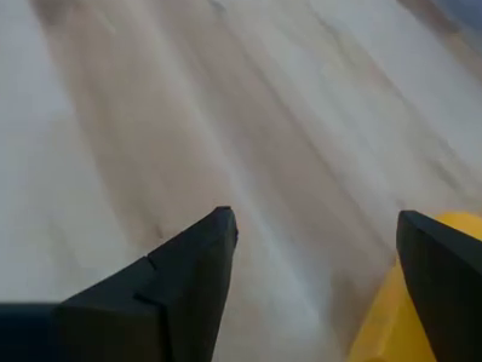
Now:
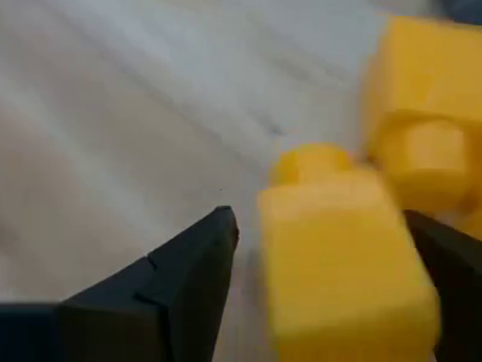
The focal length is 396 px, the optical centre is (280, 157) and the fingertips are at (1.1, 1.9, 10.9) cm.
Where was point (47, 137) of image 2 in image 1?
[225, 172]
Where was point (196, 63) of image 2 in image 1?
[358, 139]
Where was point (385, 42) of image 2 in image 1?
out of view
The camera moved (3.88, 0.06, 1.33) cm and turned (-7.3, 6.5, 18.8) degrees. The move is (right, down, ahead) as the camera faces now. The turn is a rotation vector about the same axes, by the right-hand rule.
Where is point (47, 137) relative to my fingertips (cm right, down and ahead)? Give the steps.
Same point in image 1: (225, 172)
Lens distortion: small
Corrected for the turn = (225, 172) rotated by (7.3, -6.5, -18.8) degrees = (179, 147)
Disparity in x = 179 - 47 = 132 px
Pixels from centre = 179 - 280 = -101 px
Depth = (focal length * move right - pixels from centre * move ahead) / disparity = (396 * 3.88 - (-101) * 1.33) / 132 = (1536.48 - (-134.33)) / 132 = 1670.81 / 132 = 12.7 cm
Right of the camera = (x - centre x) * depth / focal length = (47 - 280) * 12.7 / 396 = -7.5 cm
Down from the camera = (y - centre y) * depth / focal length = (137 - 157) * 12.7 / 396 = -0.6 cm
Offset = (right, down, depth) - fingertips = (-7.5, -0.6, 12.7) - (1.1, 1.9, 10.9) = (-8.6, -2.5, 1.8) cm
Between the fingers? no
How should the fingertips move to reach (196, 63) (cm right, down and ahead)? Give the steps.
Same point in image 1: (358, 139)
Lens distortion: small
Corrected for the turn = (358, 139) rotated by (7.3, -6.5, -18.8) degrees = (296, 72)
Disparity in x = 296 - 196 = 100 px
Pixels from centre = 296 - 280 = 16 px
Depth = (focal length * move right - pixels from centre * move ahead) / disparity = (396 * 3.88 - 16 * 1.33) / 100 = (1536.48 - 21.28) / 100 = 1515.2 / 100 = 15.2 cm
Right of the camera = (x - centre x) * depth / focal length = (196 - 280) * 15.2 / 396 = -3.2 cm
Down from the camera = (y - centre y) * depth / focal length = (63 - 157) * 15.2 / 396 = -3.6 cm
Offset = (right, down, depth) - fingertips = (-3.2, -3.6, 15.2) - (1.1, 1.9, 10.9) = (-4.3, -5.5, 4.3) cm
Between the fingers? no
